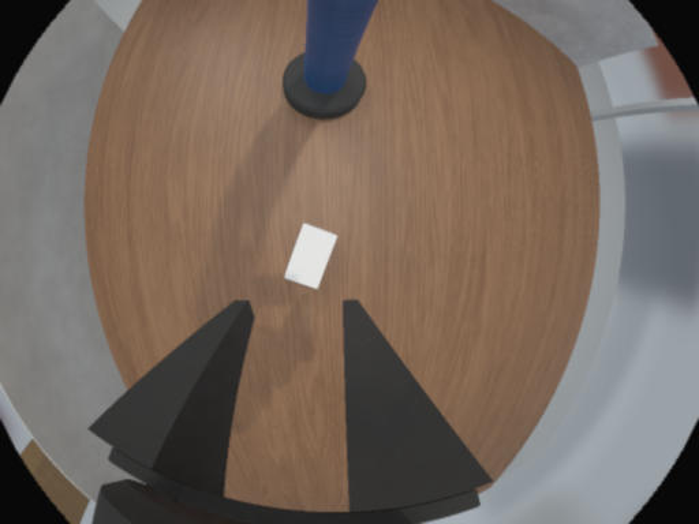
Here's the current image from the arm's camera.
Compute the depth of the surface at (414,150) in camera coordinates.
=> 24.7 cm.
Where along the depth axis is the block located at (310,255), counting from the camera?
=> 21.2 cm.
Tell me the distance from the viewpoint to the surface at (460,21).
=> 21.5 cm.
Of the surface at (505,396) and the surface at (161,123), which sits deeper in the scene?
=> The surface at (505,396).
What's the distance from my viewpoint to the surface at (108,330)?
=> 20.9 cm.
Estimate depth: the surface at (422,214).
=> 26.4 cm.
